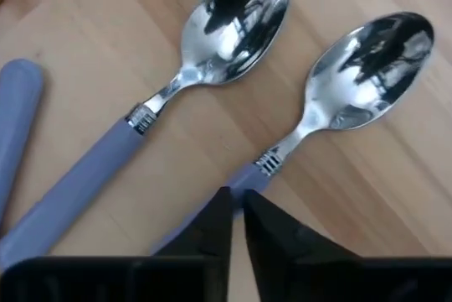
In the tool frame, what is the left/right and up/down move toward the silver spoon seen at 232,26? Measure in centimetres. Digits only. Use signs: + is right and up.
[-0.4, 6.4]

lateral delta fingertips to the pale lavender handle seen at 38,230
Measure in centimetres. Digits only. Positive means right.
-7.8

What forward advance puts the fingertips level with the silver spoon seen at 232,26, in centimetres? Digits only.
1.7

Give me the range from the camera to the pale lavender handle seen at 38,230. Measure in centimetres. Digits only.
10.3

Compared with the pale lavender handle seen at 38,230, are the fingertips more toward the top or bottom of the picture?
top

